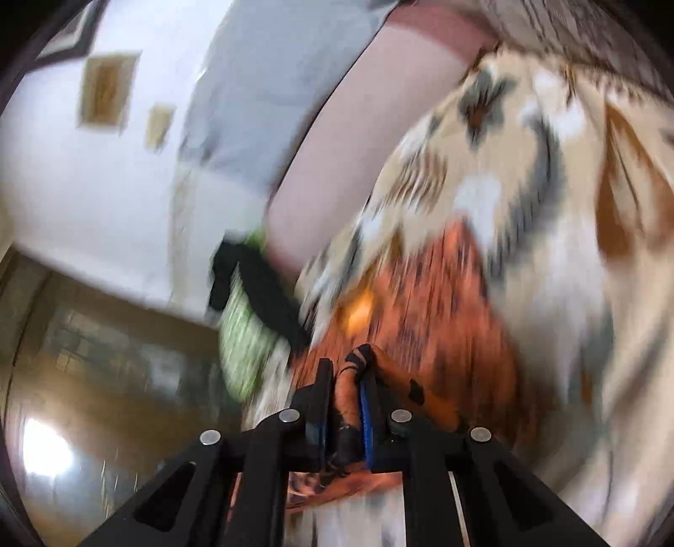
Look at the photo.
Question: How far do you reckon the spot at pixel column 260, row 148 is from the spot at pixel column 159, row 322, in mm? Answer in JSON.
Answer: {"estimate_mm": 1195}

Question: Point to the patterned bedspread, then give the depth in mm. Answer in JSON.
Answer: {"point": [547, 235], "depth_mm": 178}

